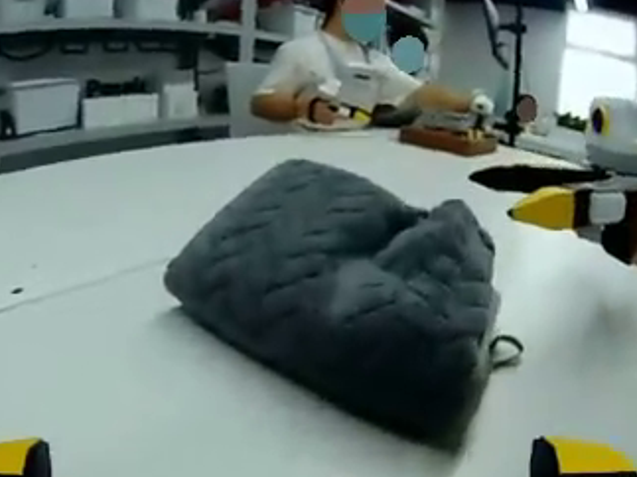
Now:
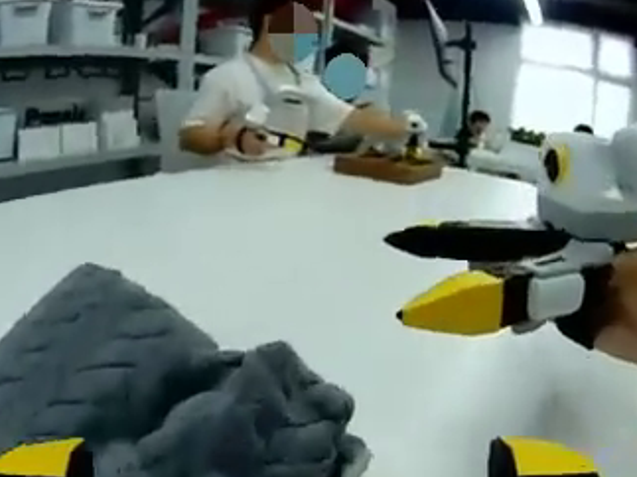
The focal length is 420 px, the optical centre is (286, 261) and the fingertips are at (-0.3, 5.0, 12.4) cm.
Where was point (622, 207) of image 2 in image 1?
out of view
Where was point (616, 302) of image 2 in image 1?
out of view
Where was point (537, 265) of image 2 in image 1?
[593, 185]
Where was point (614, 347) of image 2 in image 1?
out of view
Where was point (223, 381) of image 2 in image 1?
[421, 222]
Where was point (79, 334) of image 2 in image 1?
[309, 195]
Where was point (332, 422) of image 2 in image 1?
[490, 252]
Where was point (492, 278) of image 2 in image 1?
[565, 190]
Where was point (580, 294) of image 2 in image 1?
[623, 208]
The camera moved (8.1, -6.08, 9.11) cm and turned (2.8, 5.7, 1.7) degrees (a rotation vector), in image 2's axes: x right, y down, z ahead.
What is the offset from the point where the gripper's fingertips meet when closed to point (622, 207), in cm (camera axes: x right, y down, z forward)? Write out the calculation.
Match in image 1: out of view, so can't triangulate
Depth ≈ 18.6 cm
Right of the camera ≈ 19.7 cm
Down from the camera ≈ -3.1 cm
Offset = (right, down, depth) - fingertips = (19.7, -3.1, 18.6) - (-0.3, 5.0, 12.4) = (20.0, -8.1, 6.2) cm
Is that point where the fingertips would close? no
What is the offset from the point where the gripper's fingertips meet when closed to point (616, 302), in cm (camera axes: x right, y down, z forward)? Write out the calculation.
Match in image 1: out of view, so can't triangulate
Depth ≈ 20.1 cm
Right of the camera ≈ 20.6 cm
Down from the camera ≈ 2.6 cm
Offset = (right, down, depth) - fingertips = (20.6, 2.6, 20.1) - (-0.3, 5.0, 12.4) = (20.9, -2.4, 7.7) cm
Is that point where the fingertips would close? no
